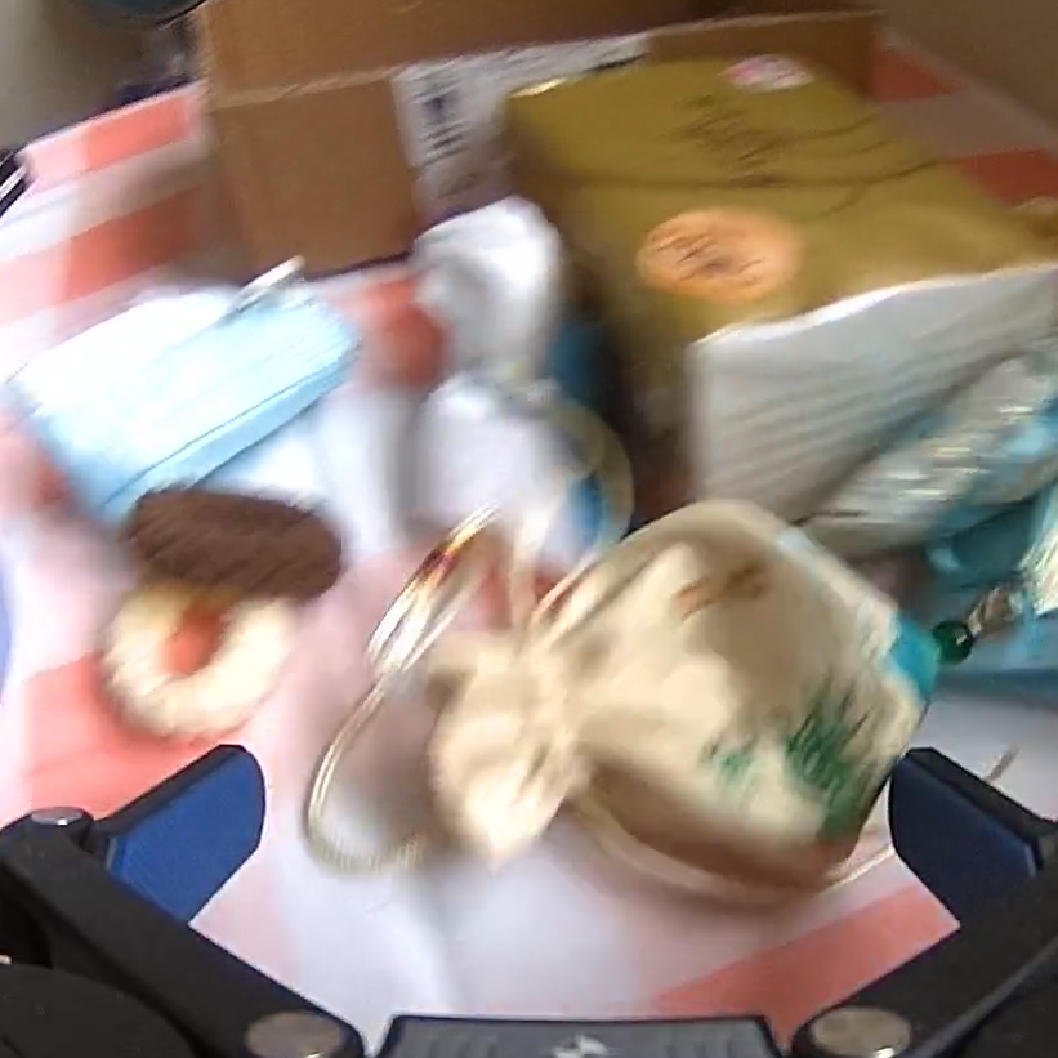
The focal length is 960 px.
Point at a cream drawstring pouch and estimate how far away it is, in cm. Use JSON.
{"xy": [721, 695], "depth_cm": 14.6}
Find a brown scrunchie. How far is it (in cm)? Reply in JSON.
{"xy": [241, 543], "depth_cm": 18.7}
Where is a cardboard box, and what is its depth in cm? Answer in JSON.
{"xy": [356, 84], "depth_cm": 24.8}
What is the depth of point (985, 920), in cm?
7.3
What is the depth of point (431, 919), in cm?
15.8
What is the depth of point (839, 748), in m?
0.141
